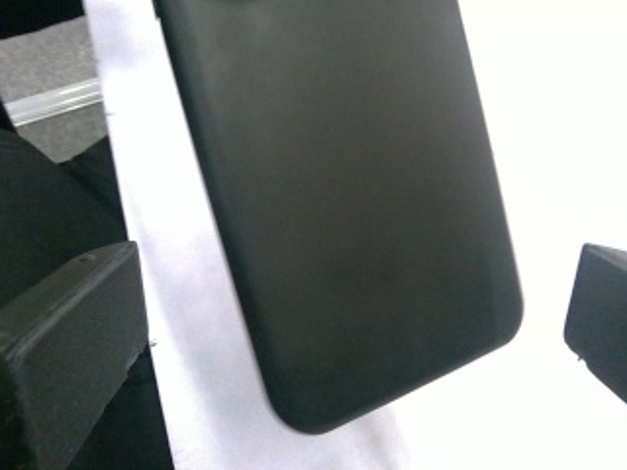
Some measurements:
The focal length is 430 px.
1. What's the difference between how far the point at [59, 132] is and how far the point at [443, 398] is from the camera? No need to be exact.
approximately 956 millimeters
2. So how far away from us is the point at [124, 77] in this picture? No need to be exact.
approximately 277 millimeters
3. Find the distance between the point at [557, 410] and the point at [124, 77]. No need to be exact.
approximately 304 millimeters
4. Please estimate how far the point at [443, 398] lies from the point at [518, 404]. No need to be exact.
approximately 31 millimeters
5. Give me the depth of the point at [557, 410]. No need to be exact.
approximately 177 millimeters
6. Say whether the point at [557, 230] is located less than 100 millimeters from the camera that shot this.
no
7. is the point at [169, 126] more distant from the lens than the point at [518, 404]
yes
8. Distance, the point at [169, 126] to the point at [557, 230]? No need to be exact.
approximately 225 millimeters
